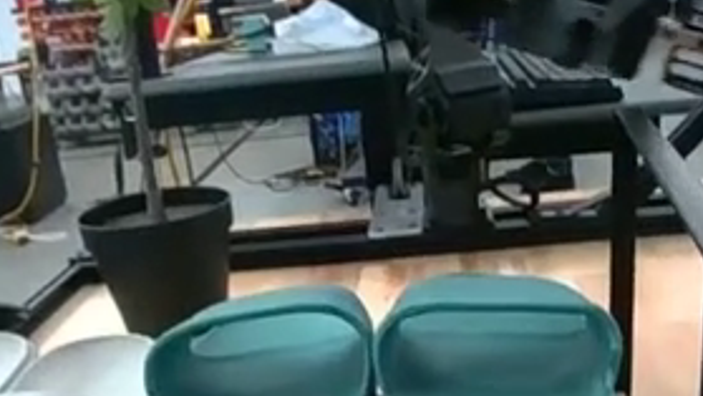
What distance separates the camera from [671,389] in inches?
14.73

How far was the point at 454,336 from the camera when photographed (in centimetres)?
35.0

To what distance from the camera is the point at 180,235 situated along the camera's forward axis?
592 millimetres

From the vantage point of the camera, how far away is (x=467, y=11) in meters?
0.461

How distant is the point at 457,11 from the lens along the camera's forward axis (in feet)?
1.504

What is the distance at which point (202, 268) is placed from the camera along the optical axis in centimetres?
60.8
